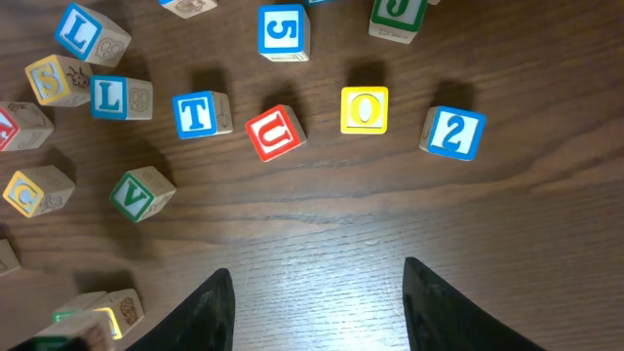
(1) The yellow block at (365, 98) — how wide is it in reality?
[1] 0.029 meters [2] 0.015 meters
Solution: [1] 0.029 meters
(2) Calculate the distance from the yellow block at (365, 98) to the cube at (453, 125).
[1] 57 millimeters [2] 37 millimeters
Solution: [1] 57 millimeters
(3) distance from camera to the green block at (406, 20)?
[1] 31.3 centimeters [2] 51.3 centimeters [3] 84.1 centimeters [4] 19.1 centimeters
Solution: [4] 19.1 centimeters
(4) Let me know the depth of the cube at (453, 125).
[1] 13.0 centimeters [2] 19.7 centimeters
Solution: [2] 19.7 centimeters
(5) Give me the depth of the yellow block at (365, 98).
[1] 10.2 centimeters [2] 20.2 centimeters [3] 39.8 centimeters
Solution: [2] 20.2 centimeters
